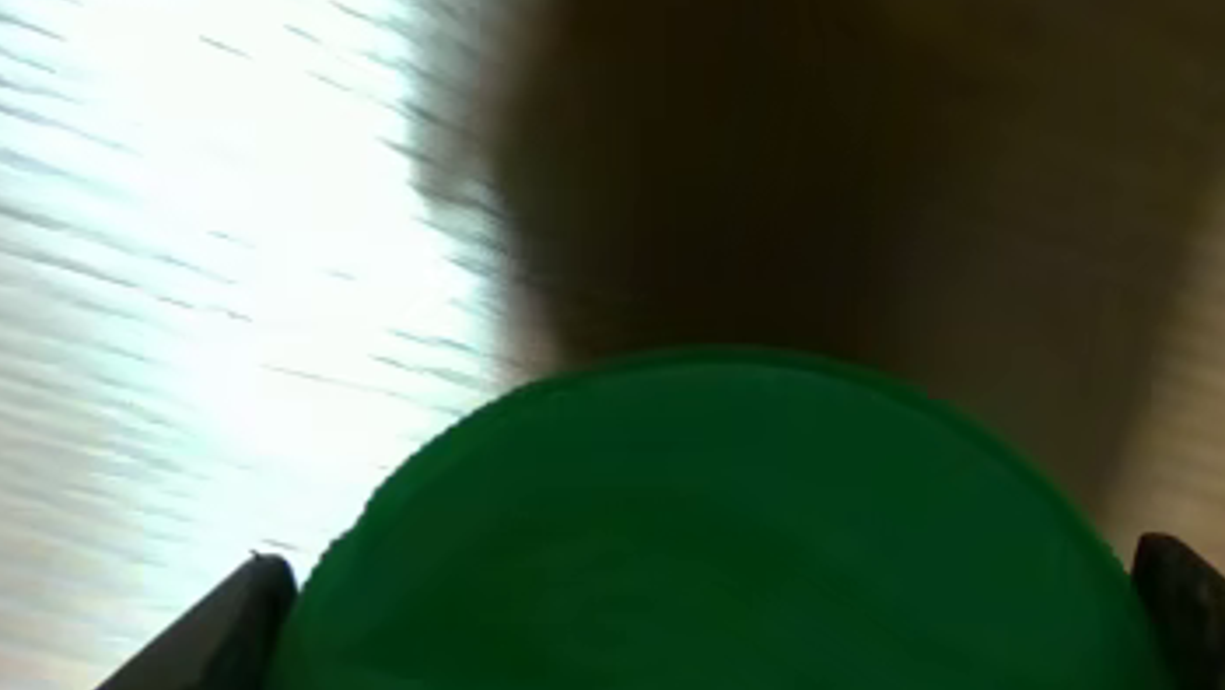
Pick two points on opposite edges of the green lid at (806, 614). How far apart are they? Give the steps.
Actual size ≈ 5.8 cm
Opposite edges: (295, 614), (1142, 614)
Size in the image = 1142 − 295 = 847 px
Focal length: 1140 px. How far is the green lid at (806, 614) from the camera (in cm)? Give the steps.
Distance = focal length × actual size ÷ size in the image = 1140 × 5.8 ÷ 847 = 7.8 cm
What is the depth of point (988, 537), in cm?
7.6
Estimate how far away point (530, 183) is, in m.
0.11
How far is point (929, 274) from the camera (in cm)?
11.8
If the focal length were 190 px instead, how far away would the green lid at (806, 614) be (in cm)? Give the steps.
Distance = focal length × actual size ÷ size in the image = 190 × 5.8 ÷ 847 = 1.3 cm
